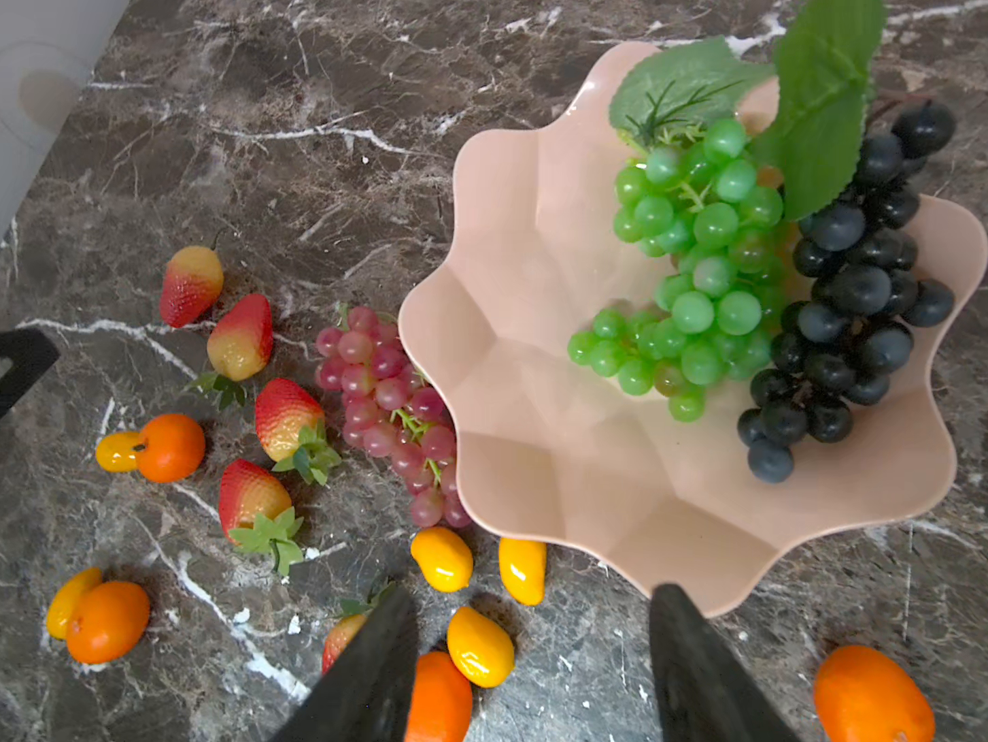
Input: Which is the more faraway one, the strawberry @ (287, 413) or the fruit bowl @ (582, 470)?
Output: strawberry
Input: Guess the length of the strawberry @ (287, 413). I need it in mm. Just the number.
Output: 70
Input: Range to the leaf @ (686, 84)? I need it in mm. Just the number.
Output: 206
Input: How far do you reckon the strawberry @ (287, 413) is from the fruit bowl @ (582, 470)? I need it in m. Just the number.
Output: 0.18
